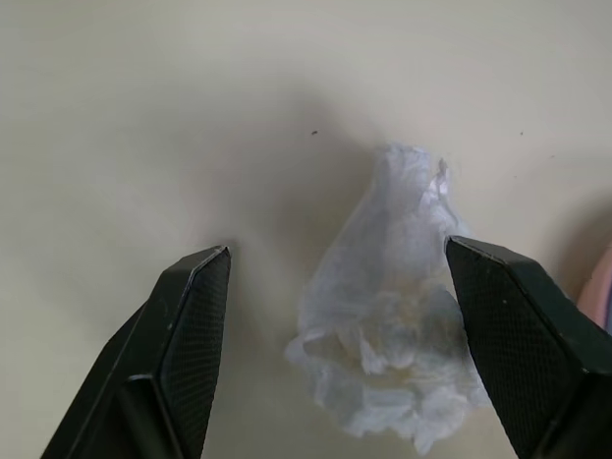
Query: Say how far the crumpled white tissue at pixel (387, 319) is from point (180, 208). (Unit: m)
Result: 0.067
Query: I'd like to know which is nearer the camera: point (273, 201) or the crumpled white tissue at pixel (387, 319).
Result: crumpled white tissue at pixel (387, 319)
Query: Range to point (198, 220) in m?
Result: 0.115
